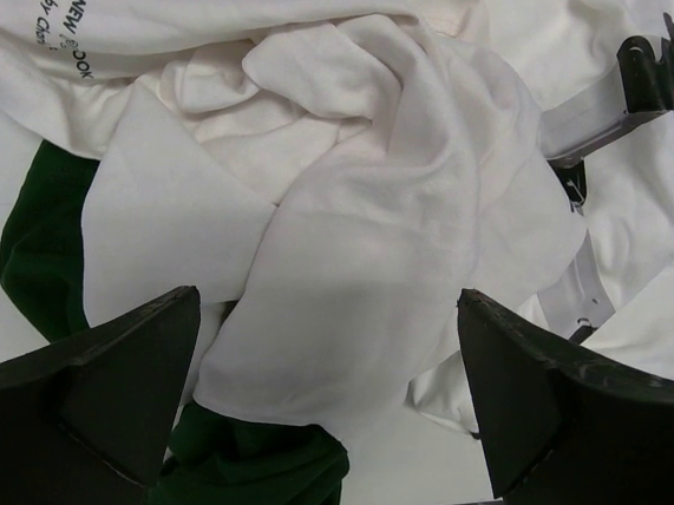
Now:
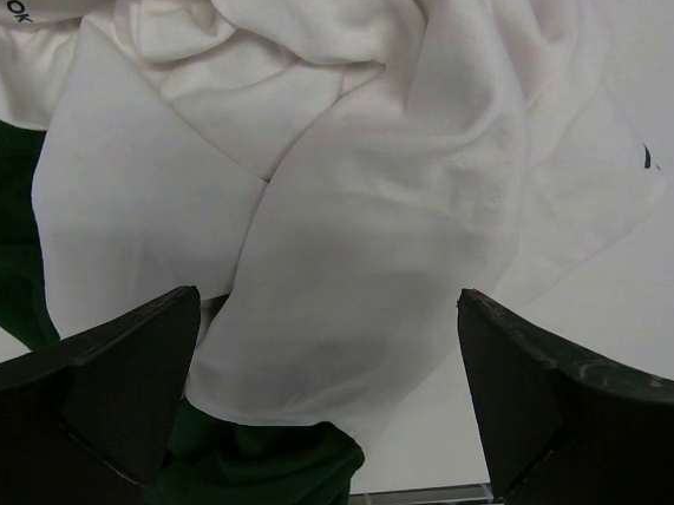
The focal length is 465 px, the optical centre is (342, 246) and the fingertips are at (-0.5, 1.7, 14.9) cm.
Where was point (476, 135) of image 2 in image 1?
[437, 166]
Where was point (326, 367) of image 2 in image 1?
[317, 369]
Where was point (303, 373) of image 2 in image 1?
[298, 373]
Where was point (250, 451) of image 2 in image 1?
[248, 449]
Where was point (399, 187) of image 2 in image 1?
[381, 209]
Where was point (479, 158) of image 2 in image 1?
[441, 186]
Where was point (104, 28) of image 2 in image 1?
[151, 87]
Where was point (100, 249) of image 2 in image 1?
[136, 260]
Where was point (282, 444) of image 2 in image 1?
[275, 444]
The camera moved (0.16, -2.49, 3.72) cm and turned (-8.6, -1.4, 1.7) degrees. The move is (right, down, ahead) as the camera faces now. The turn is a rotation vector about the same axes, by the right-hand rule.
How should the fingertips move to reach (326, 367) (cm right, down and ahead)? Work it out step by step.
Same point in image 1: (317, 369)
Lens distortion: small
Corrected for the turn = (317, 369) rotated by (8.6, 1.4, -1.7) degrees = (331, 297)
Shift in y = 297 - 367 = -70 px
Pixels from centre = 297 - 246 = 51 px
Depth = (focal length × move down - pixels from centre × move ahead) / shift = (465 × (-2.49) - 51 × 3.72) / (-70) = (-1157.85 - 189.72) / (-70) = -1347.57 / (-70) = 19.3 cm
Right of the camera = (x - centre x) × depth / focal length = (326 - 342) × 19.3 / 465 = -0.7 cm
Down from the camera = (y - centre y) × depth / focal length = (367 - 246) × 19.3 / 465 = 5.0 cm
Offset = (right, down, depth) - fingertips = (-0.7, 5.0, 19.3) - (-0.5, 1.7, 14.9) = (-0.2, 3.3, 4.4) cm
If I closed now, would that point be between the fingertips? no
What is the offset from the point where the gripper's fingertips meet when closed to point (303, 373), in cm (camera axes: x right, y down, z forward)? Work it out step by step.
Same point in image 1: (298, 373)
Lens distortion: small
Corrected for the turn = (298, 373) rotated by (8.6, 1.4, -1.7) degrees = (313, 301)
Shift in y = 301 - 373 = -72 px
Pixels from centre = 301 - 246 = 55 px
Depth = (focal length × move down - pixels from centre × move ahead) / shift = (465 × (-2.49) - 55 × 3.72) / (-72) = (-1157.85 - 204.6) / (-72) = -1362.45 / (-72) = 18.9 cm
Right of the camera = (x - centre x) × depth / focal length = (303 - 342) × 18.9 / 465 = -1.6 cm
Down from the camera = (y - centre y) × depth / focal length = (373 - 246) × 18.9 / 465 = 5.2 cm
Offset = (right, down, depth) - fingertips = (-1.6, 5.2, 18.9) - (-0.5, 1.7, 14.9) = (-1.1, 3.5, 4.0) cm
If I closed now, would that point be between the fingertips? no
